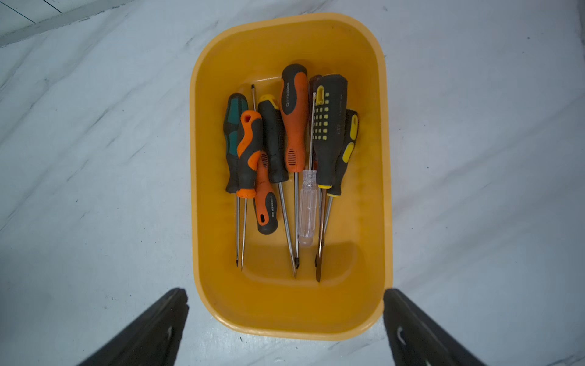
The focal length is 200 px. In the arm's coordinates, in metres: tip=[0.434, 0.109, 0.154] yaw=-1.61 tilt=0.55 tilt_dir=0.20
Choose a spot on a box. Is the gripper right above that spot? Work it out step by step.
Box: at (288, 319)
Where the gripper would land: (302, 242)
Error right in the image: about -0.010 m
Error up in the image: about -0.055 m
Image right, in the arm's axes = (cos(yaw), sin(yaw)) = (cos(-1.61), sin(-1.61)) = (-0.039, -0.999)
Image up, in the arm's axes = (-sin(yaw), cos(yaw)) = (0.999, -0.039)
Move = error right * image right + error up * image up = -0.010 * (-0.039, -0.999) + (-0.055) * (0.999, -0.039) = (-0.055, 0.012) m
New position = tip + move = (0.434, 0.109) + (-0.055, 0.012) = (0.379, 0.121) m
Distance to move = sqrt((-0.055)^2 + 0.012^2) = 0.056 m
Lined up (within 0.02 m)? 0.056 >= 0.02, so no
